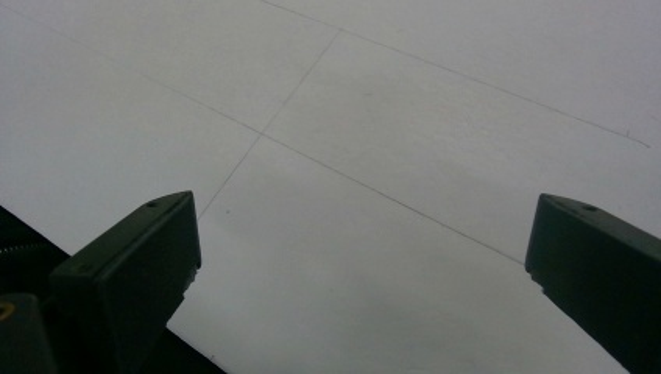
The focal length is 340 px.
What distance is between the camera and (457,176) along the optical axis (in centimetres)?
18.0

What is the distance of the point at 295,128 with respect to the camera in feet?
0.652

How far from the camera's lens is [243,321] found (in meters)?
0.159

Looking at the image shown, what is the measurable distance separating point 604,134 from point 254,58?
211 millimetres

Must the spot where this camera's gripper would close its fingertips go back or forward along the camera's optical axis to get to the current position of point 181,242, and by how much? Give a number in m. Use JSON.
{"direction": "back", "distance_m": 0.030}

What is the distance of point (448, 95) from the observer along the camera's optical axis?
0.201 metres

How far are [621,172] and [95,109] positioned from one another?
1.005 ft

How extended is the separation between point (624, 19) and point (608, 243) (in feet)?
0.745

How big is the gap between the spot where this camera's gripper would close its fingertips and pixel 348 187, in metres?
0.070

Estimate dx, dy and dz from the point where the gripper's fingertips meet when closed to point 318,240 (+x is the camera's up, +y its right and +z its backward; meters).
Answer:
(-0.021, -0.014, -0.059)

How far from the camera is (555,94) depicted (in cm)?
19.7

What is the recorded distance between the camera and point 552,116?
0.191m

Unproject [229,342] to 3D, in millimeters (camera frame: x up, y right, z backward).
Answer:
(-72, -46, -156)

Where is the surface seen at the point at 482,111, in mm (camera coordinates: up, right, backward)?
(43, 88, -195)

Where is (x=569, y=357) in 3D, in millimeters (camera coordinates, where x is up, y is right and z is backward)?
(-73, 103, -144)

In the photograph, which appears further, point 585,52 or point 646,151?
point 585,52

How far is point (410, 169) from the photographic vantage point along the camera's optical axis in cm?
18.4

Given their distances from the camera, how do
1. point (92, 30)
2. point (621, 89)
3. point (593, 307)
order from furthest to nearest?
1. point (92, 30)
2. point (621, 89)
3. point (593, 307)

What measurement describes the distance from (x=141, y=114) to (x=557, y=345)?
0.830 ft

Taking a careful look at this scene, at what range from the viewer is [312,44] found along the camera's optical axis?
22.4 cm

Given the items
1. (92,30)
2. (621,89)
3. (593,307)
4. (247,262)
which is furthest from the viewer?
(92,30)

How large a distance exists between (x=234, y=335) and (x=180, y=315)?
0.095 ft

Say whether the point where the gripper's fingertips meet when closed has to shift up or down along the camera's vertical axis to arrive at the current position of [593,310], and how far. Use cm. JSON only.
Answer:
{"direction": "down", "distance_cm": 2.1}

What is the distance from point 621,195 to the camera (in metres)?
0.170

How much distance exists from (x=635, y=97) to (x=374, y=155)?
15.3 cm

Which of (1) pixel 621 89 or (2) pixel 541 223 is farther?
(1) pixel 621 89

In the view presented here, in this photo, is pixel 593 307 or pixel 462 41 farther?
pixel 462 41
